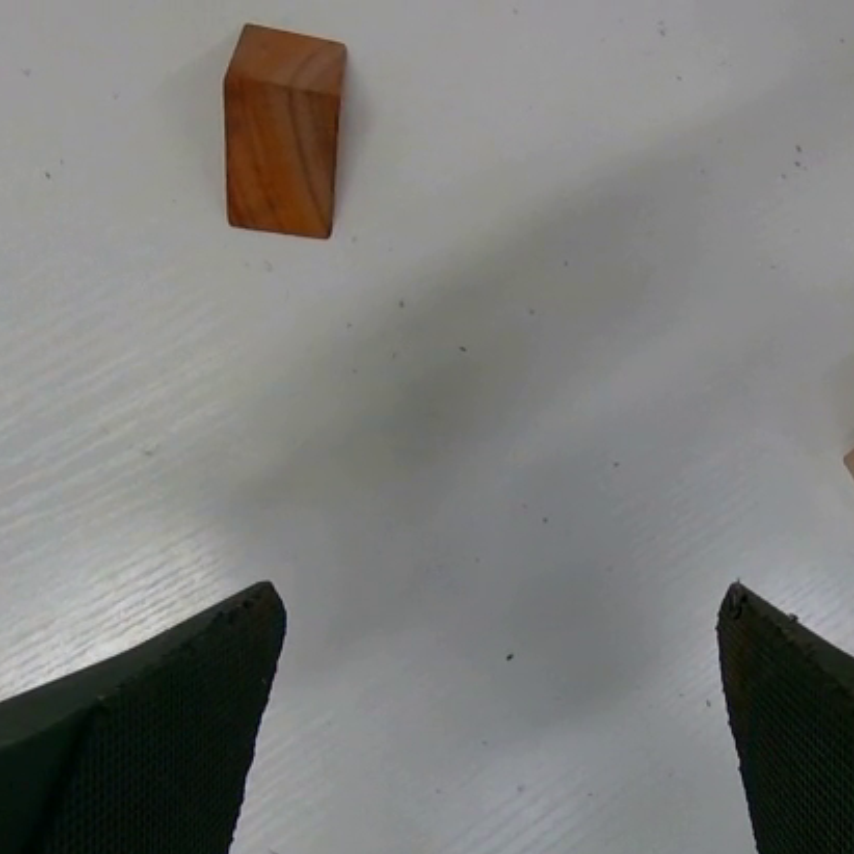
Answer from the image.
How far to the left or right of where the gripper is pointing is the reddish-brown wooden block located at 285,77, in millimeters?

left 60 millimeters

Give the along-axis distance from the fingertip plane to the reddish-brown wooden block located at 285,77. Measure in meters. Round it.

0.14 meters

